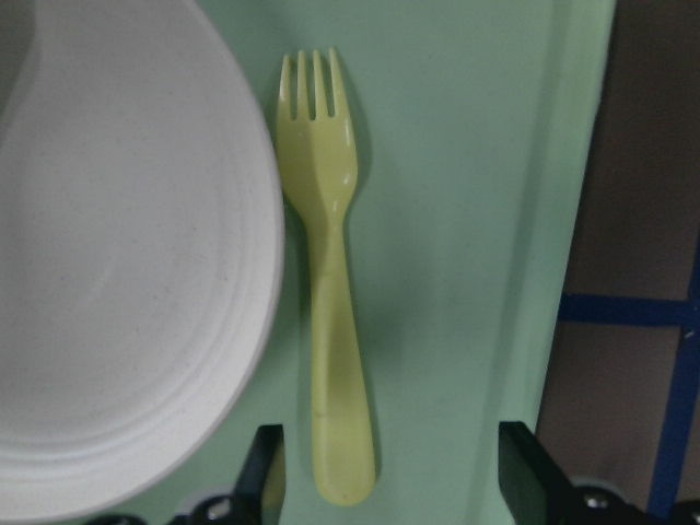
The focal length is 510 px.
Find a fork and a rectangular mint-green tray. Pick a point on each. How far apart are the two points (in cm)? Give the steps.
Fork: pixel (317, 158), depth ≈ 17.1 cm
Rectangular mint-green tray: pixel (475, 93), depth ≈ 16.7 cm
Offset across the image ≈ 5.6 cm
Depth offset = 17.1 - 16.7 = 0.4 cm
Total distance = √(offset across the image² + depth offset²) = √(5.6² + 0.4²) = 5.6 cm
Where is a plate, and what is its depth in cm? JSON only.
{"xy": [142, 201], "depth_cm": 17.4}
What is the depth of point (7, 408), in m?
0.190
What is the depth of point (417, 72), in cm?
16.7
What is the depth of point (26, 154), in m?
0.174
